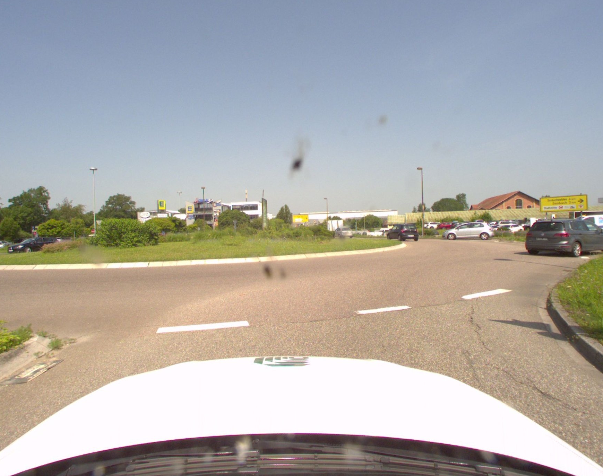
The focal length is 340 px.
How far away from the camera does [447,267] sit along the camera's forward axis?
1097cm

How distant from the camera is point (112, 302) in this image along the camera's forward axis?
669 centimetres

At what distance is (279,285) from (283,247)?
7977 mm

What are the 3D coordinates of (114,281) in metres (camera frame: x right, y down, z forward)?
(-5.16, 1.19, 8.87)

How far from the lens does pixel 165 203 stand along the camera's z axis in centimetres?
6831

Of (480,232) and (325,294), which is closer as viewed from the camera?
(325,294)

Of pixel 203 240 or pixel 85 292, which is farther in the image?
pixel 203 240

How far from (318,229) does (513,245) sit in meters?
14.2

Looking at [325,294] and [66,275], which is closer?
[325,294]

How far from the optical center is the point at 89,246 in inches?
701

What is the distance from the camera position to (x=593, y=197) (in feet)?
71.5

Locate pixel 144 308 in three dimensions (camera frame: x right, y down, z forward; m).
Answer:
(-2.97, 1.31, 6.12)

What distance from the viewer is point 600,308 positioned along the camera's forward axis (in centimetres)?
495

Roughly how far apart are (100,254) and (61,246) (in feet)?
14.7

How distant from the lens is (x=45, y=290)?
8.05m

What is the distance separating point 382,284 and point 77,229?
79721 millimetres

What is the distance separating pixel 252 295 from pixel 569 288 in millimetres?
5835

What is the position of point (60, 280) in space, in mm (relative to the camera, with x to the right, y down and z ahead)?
(-7050, 1217, 9294)

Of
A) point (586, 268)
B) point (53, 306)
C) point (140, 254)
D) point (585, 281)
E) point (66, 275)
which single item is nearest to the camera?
point (53, 306)

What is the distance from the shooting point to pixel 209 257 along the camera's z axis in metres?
12.7

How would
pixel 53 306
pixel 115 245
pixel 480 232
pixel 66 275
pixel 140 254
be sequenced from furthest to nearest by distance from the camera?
pixel 480 232, pixel 115 245, pixel 140 254, pixel 66 275, pixel 53 306

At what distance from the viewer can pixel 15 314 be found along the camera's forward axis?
19.5ft

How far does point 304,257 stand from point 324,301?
733 cm
